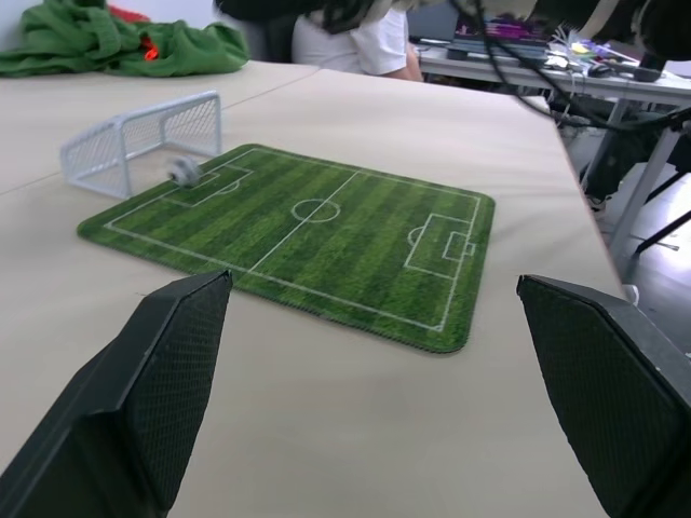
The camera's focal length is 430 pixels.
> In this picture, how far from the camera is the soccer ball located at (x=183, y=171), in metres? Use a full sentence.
The soccer ball located at (x=183, y=171) is at a depth of 0.312 m.
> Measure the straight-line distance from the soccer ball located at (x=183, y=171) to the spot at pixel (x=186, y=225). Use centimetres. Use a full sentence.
The distance from the soccer ball located at (x=183, y=171) to the spot at pixel (x=186, y=225) is 6.6 cm.
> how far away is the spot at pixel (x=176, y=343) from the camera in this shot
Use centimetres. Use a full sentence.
The spot at pixel (x=176, y=343) lies at roughly 7.0 cm from the camera.
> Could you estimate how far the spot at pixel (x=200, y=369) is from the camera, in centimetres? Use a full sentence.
Looking through the camera, the spot at pixel (x=200, y=369) is about 8.1 cm away.
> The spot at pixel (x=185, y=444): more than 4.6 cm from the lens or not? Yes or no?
Yes.
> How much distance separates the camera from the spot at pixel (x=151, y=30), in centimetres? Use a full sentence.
The distance from the camera to the spot at pixel (x=151, y=30) is 64.9 cm.
